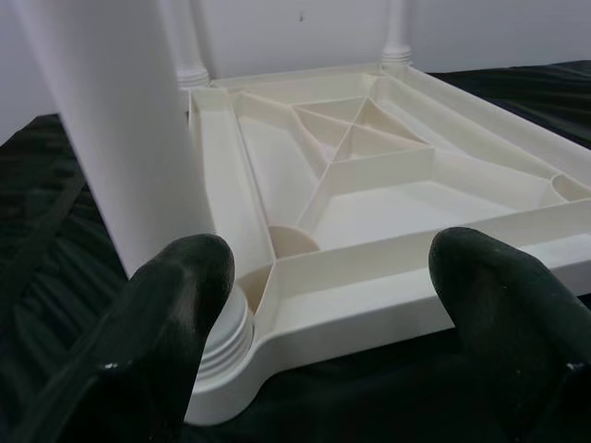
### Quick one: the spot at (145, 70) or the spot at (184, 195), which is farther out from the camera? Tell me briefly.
It would be the spot at (184, 195).

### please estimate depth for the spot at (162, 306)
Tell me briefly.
Estimated at 6.4cm.

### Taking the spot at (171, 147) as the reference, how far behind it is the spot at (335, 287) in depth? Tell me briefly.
9.7cm.

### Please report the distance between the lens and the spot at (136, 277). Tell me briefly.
Estimated at 7.3cm.

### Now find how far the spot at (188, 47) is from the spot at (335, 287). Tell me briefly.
roughly 47.0cm

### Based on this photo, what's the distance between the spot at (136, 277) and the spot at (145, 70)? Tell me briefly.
About 6.3cm, straight-line.

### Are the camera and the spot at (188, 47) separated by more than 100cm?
no

